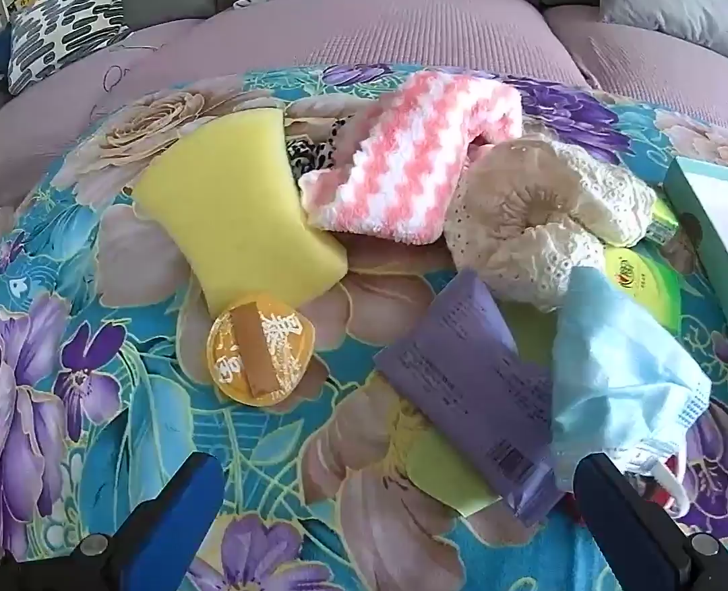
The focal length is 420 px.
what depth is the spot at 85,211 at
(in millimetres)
It's about 296 millimetres away.

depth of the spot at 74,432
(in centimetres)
The depth is 18.2 centimetres.

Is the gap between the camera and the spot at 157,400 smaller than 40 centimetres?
yes

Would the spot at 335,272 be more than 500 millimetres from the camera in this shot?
no

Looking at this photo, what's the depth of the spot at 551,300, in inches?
The depth is 6.4 inches.

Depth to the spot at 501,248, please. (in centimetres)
About 18.8 centimetres from the camera.

